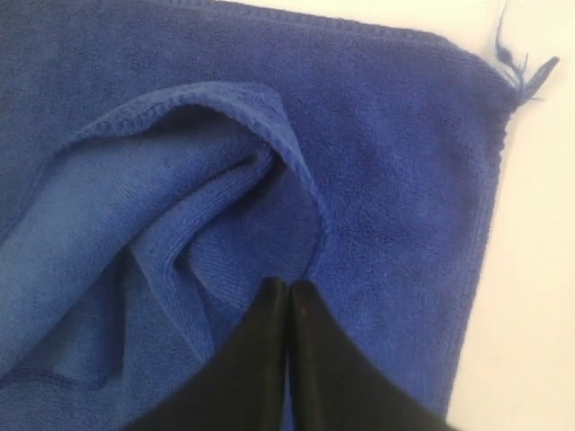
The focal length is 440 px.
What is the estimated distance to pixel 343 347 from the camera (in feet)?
0.274

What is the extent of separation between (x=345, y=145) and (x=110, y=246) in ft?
0.343

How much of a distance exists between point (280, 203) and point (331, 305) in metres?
0.049

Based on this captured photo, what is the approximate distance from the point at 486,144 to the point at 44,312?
18.6 centimetres

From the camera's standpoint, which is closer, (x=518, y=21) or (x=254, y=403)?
(x=254, y=403)

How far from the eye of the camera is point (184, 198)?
0.172m

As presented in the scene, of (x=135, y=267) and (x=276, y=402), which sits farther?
(x=135, y=267)

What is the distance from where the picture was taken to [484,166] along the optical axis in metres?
0.187

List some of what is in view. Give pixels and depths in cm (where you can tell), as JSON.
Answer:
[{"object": "loose thread", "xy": [522, 67]}, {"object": "blue towel", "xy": [180, 224], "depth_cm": 16.9}]

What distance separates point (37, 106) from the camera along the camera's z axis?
21.9 cm

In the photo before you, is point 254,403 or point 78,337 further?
point 78,337

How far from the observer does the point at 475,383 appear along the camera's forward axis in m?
0.183

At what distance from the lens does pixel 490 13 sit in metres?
0.191

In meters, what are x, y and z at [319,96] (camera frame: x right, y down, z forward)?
(0.015, -0.045, 0.198)

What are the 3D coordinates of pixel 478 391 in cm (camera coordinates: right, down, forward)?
(7.9, 7.9, 18.3)

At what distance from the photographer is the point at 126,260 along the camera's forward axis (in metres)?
0.197

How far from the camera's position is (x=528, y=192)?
0.604 feet

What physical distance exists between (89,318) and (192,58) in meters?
0.125
